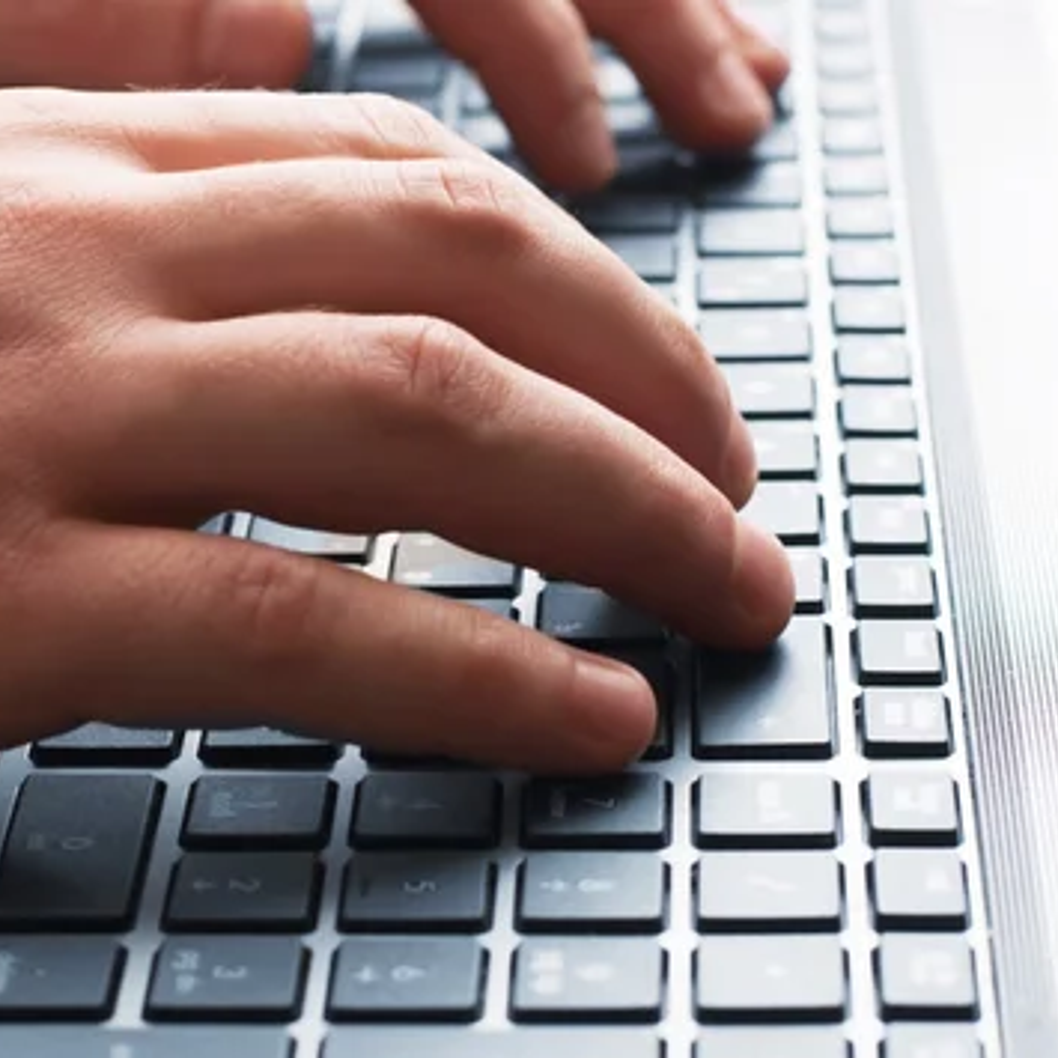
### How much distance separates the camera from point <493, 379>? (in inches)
The distance between the lens and point <493, 379> is 13.8 in.

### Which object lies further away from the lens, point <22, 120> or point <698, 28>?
Out of point <22, 120> and point <698, 28>, the one further from the camera is point <698, 28>.

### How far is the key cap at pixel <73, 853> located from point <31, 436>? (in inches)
A straight line from the key cap at pixel <73, 853> to point <31, 436> would be 1.7 in long.

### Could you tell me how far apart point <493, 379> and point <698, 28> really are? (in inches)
In the real scene, point <493, 379> and point <698, 28> are separated by 4.4 in, point to point.

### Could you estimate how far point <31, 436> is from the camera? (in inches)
The estimated depth of point <31, 436> from the camera is 13.8 in.

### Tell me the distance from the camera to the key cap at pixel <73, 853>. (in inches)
Looking through the camera, the key cap at pixel <73, 853> is about 13.6 in away.

